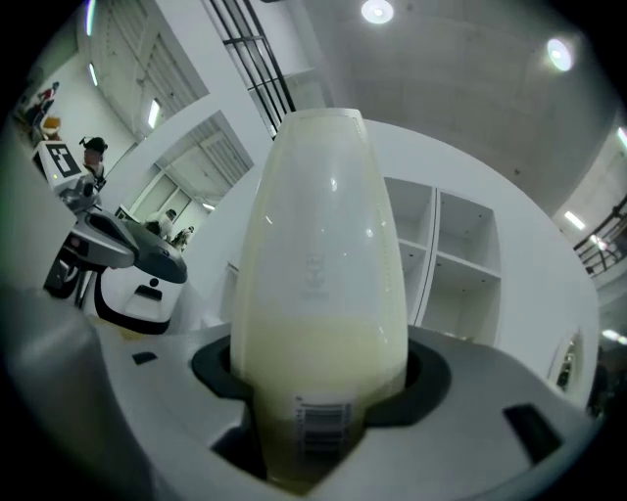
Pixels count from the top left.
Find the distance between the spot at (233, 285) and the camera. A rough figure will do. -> Roughly 60 cm
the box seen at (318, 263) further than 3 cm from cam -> Yes
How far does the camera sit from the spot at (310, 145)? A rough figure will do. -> Roughly 9 cm
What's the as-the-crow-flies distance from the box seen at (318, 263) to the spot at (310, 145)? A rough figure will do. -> Roughly 8 cm
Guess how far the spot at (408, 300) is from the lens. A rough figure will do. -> Roughly 40 cm
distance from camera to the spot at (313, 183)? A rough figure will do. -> Roughly 8 cm
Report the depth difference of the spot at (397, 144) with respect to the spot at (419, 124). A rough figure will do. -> Roughly -146 cm
